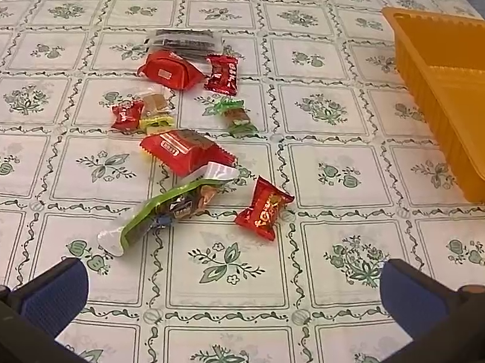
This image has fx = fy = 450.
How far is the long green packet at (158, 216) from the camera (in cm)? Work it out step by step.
True size ≈ 11.8 cm
Endpoints: (106, 250), (236, 167)
Size in pixels = √((236 − 106)² + (250 − 167)²) = 154 px
Distance = focal length × true size / size in pixels = 450 × 11.8 / 154 = 34.5 cm
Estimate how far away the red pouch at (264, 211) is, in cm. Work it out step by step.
True size ≈ 3.9 cm
Endpoints: (253, 231), (278, 188)
Size in pixels = √((278 − 253)² + (231 − 188)²) = 50 px
Distance = focal length × true size / size in pixels = 450 × 3.9 / 50 = 35.1 cm
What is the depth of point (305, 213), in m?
0.357
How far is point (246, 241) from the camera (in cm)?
33.5
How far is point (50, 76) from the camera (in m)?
0.450
